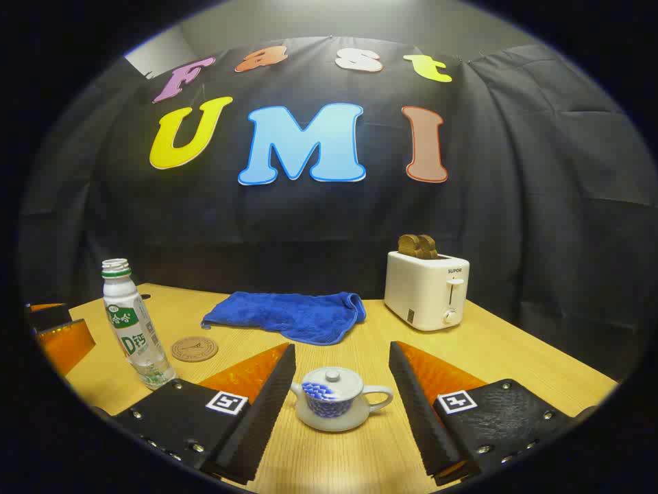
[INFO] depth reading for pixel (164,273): 61.4 cm
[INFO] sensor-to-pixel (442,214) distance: 61.1 cm
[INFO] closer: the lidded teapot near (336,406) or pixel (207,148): the lidded teapot near (336,406)
